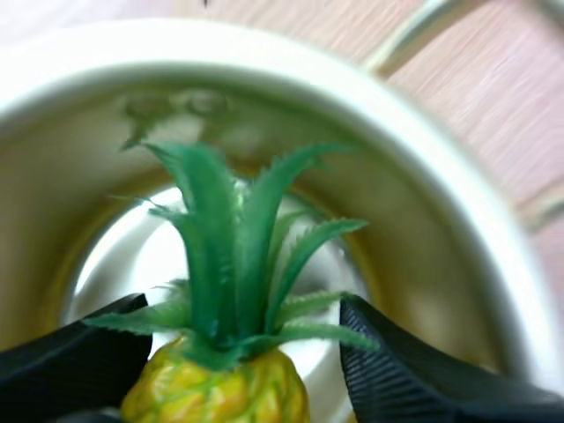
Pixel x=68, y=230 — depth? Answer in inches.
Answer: 4.9in.
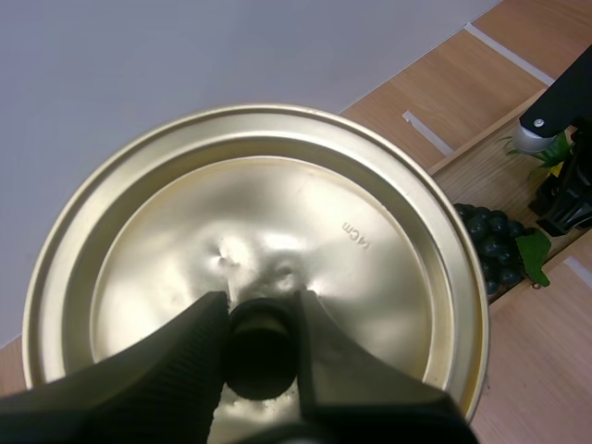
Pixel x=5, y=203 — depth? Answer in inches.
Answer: 12.2in.
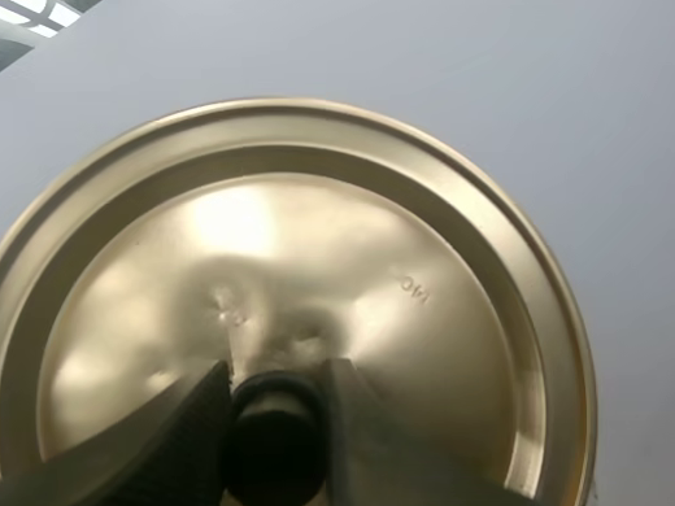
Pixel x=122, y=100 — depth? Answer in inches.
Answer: 14.2in.
